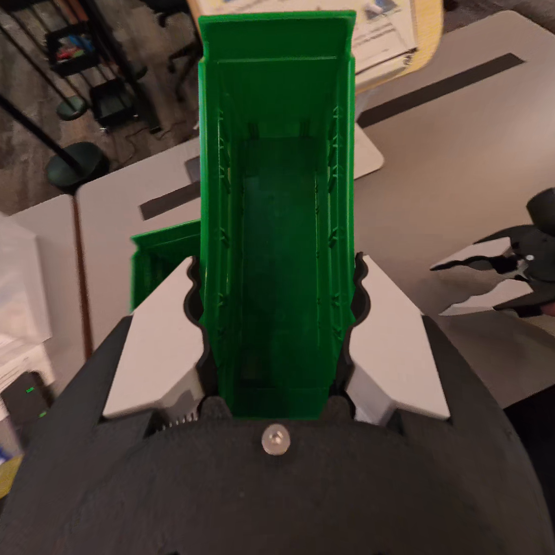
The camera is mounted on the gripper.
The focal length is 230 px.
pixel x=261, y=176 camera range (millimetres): 226
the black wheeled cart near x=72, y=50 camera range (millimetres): 1365
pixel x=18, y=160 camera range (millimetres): 1663
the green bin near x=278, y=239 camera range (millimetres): 216
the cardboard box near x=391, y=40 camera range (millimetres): 339
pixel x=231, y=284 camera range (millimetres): 182
